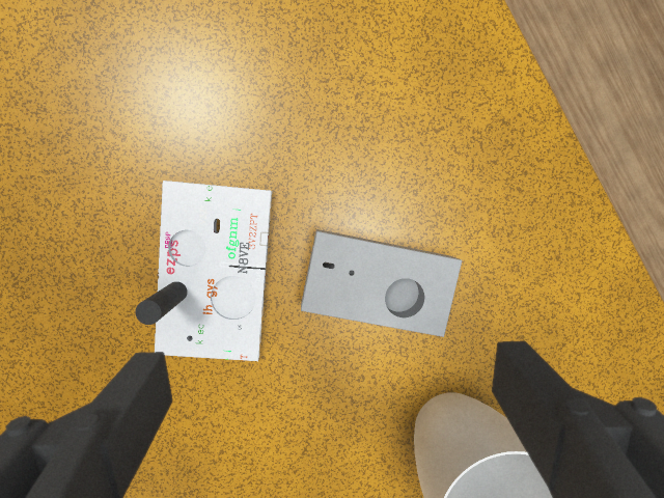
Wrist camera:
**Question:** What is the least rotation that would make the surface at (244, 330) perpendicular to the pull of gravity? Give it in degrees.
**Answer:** about 0°

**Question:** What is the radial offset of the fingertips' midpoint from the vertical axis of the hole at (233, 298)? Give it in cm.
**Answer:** about 6.5 cm

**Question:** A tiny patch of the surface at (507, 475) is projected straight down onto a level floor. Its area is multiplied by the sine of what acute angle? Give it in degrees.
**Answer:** about 9°

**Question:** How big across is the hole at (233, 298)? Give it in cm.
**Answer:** about 3.3 cm

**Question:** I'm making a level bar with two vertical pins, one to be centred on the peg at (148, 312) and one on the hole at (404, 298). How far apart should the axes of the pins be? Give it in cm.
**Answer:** about 16.7 cm

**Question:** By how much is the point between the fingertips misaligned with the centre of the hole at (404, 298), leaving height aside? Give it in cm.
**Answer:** about 6.8 cm

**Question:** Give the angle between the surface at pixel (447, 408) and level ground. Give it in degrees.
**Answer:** about 80°

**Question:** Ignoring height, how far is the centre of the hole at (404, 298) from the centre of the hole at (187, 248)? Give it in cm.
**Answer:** about 16.3 cm

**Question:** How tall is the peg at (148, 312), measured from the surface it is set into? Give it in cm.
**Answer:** about 5.8 cm

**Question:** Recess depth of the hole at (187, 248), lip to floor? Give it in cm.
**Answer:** about 0.5 cm

